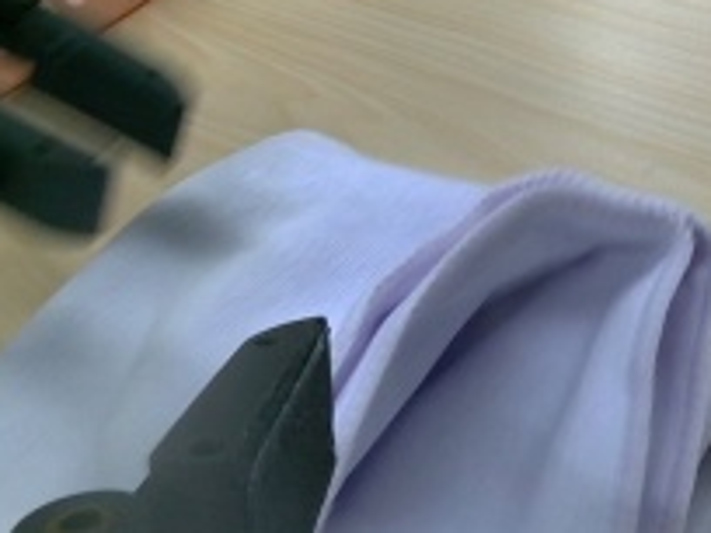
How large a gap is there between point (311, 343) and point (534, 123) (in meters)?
0.198

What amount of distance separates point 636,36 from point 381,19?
11.6 centimetres

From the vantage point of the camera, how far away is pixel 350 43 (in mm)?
342

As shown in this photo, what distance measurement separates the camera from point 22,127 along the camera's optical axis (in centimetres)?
16.0

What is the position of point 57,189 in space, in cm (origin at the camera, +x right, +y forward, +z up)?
(-5.7, 16.0, 1.5)

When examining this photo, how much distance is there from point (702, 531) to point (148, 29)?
359 millimetres

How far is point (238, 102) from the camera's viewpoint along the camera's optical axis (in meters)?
0.337

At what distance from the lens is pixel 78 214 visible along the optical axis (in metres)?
0.164

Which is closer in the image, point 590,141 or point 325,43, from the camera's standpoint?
point 590,141

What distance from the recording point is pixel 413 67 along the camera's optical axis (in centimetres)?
31.5

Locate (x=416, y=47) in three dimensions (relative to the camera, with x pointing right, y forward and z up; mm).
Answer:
(27, 325, 92)

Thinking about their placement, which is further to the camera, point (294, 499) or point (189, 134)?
point (189, 134)

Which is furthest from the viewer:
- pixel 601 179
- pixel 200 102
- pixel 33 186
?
pixel 200 102

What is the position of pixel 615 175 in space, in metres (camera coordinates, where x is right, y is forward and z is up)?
(0.084, 0.237, 0.029)

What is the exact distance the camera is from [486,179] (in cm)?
25.6

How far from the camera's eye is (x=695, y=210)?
0.217m

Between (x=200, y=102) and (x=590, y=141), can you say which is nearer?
(x=590, y=141)

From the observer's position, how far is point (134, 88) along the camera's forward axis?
18.5 centimetres

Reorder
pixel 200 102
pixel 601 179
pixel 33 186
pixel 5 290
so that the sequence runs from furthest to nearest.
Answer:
1. pixel 200 102
2. pixel 5 290
3. pixel 601 179
4. pixel 33 186

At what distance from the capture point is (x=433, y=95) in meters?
0.297

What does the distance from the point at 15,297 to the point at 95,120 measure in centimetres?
12.9

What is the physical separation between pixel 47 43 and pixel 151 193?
5.02 inches
